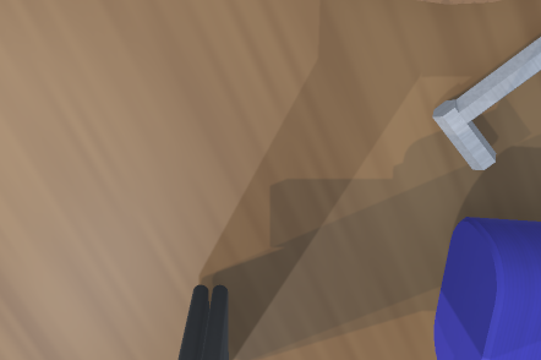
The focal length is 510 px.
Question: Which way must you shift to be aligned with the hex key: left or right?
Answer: Right.

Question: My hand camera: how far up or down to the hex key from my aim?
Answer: 0.054m up.

